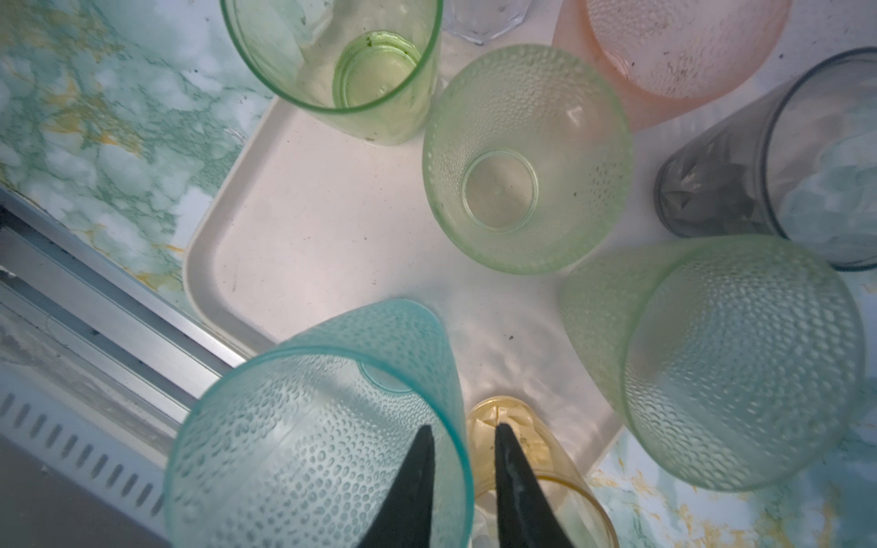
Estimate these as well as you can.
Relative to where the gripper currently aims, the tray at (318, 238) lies 8.5 cm to the left and 1.8 cm up.
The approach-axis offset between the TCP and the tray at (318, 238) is 11.2 cm.
